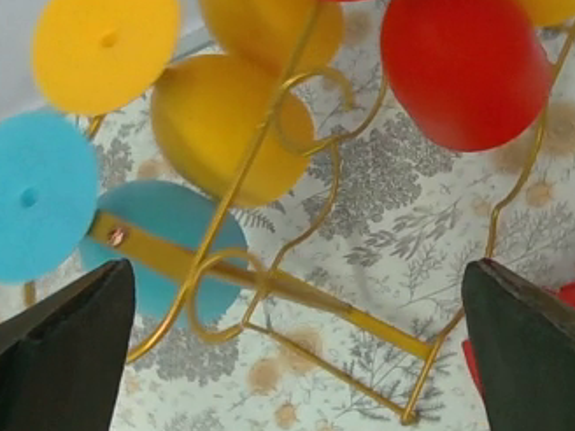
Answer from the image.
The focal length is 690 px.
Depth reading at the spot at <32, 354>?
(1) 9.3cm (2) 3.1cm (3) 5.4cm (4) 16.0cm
(1) 9.3cm
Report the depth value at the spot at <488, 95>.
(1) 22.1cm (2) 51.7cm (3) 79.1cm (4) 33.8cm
(4) 33.8cm
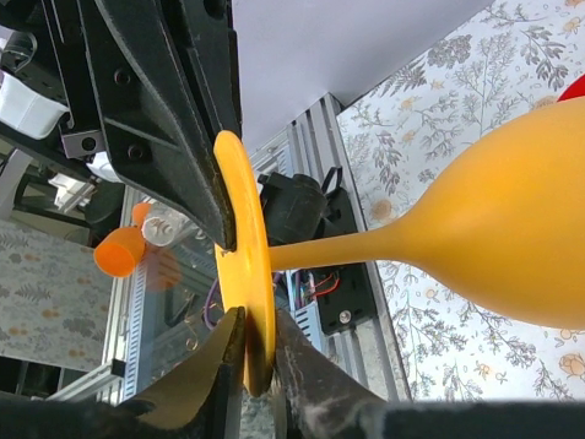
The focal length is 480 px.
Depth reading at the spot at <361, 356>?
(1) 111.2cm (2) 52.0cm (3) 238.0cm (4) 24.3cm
(2) 52.0cm
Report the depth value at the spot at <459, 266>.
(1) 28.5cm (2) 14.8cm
(2) 14.8cm
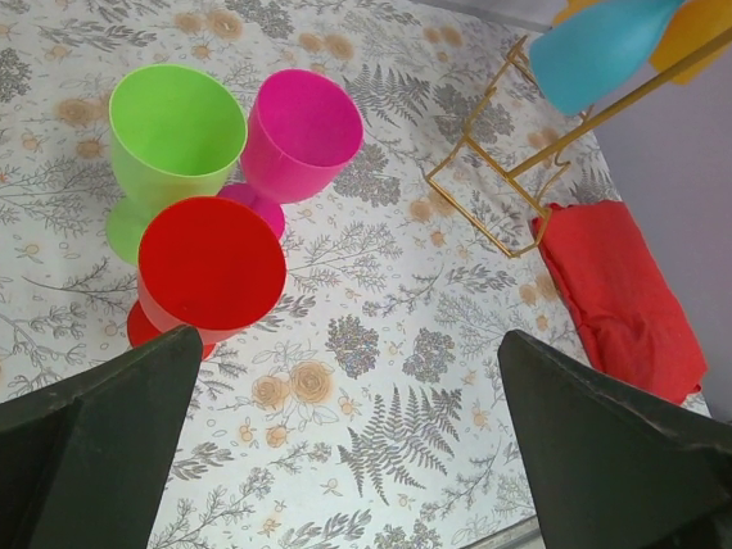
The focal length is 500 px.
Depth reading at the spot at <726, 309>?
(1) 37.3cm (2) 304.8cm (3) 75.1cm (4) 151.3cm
(3) 75.1cm
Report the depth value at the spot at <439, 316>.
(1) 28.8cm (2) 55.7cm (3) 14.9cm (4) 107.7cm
(2) 55.7cm
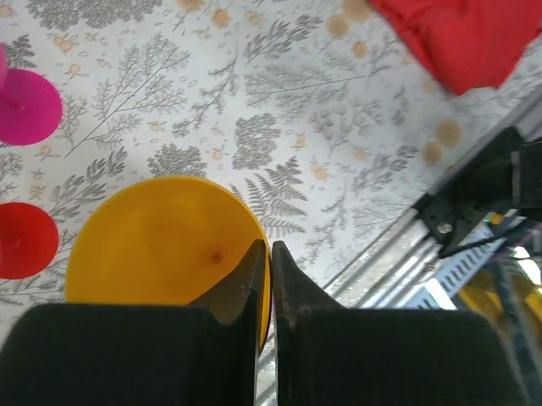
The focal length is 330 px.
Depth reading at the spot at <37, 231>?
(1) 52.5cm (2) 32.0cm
(2) 32.0cm
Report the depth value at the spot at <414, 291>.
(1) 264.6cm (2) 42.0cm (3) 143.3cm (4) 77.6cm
(2) 42.0cm
